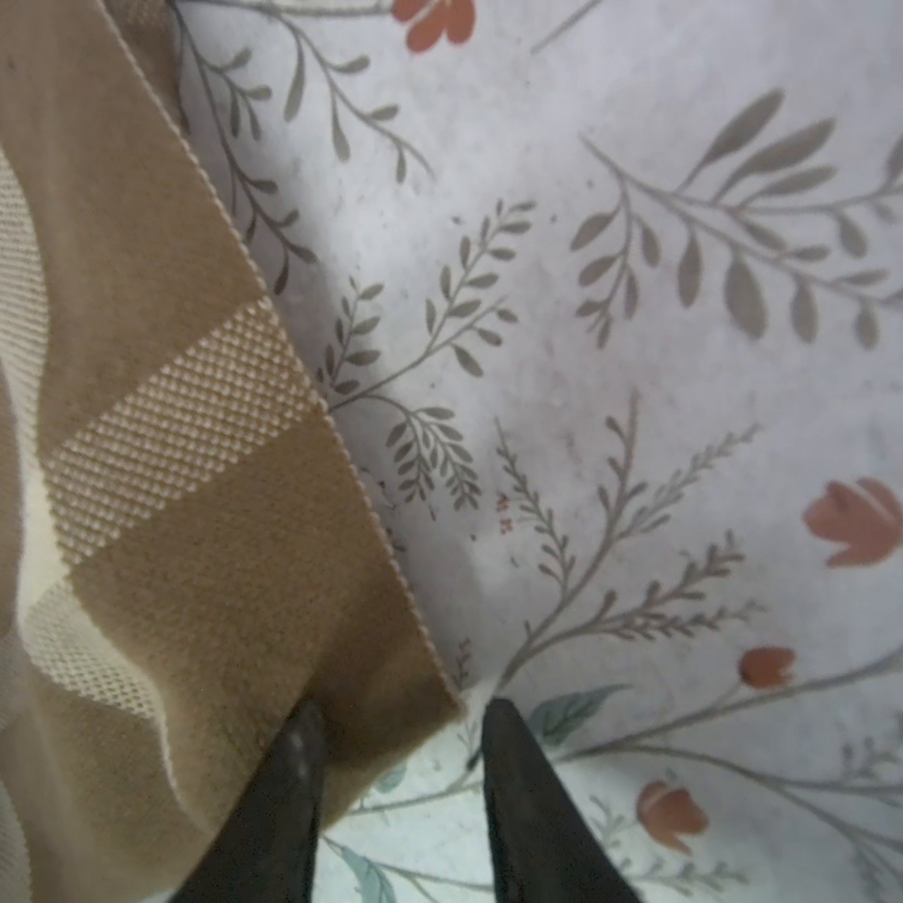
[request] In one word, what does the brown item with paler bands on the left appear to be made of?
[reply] Fabric
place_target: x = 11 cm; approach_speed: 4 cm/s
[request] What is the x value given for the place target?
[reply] The x value of the place target is 11 cm.
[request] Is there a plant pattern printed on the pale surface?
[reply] Yes, there is.
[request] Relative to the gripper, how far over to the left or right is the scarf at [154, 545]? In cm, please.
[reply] Left 5.1 cm
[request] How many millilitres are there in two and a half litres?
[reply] There are 2,500 millilitres in two and a half litres.
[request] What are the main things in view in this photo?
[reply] A brown cloth, a floral-patterned surface and two gripper fingers.
